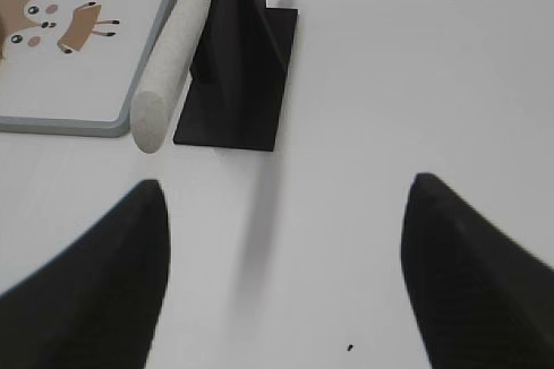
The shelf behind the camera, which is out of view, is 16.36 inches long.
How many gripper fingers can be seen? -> There are two gripper fingers.
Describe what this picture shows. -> A pale tabletop holds a black stand with a flat base, a whitish rod-like object and part of a tray with a cartoon animal design, with two dark gripper fingers in the foreground.
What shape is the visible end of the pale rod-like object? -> Round
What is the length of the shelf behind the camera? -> 16.36 inches
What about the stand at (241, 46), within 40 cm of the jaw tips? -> Yes
